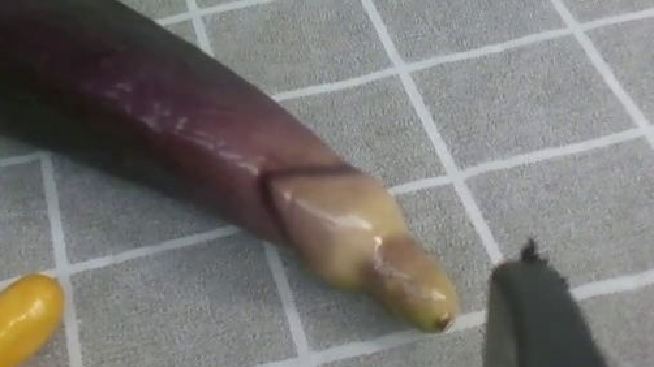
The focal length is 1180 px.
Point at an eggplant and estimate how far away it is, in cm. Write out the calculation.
Pixel: (9, 46)
Edge pixels: (152, 189), (211, 59)
Size in pixels = √((211 − 152)² + (189 − 59)²) = 143 px
Actual size ≈ 3.3 cm
Depth = focal length × actual size ÷ size in pixels = 1180 × 3.3 ÷ 143 = 27.2 cm
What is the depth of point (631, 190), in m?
0.271
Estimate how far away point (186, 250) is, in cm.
27.4
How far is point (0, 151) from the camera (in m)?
0.304
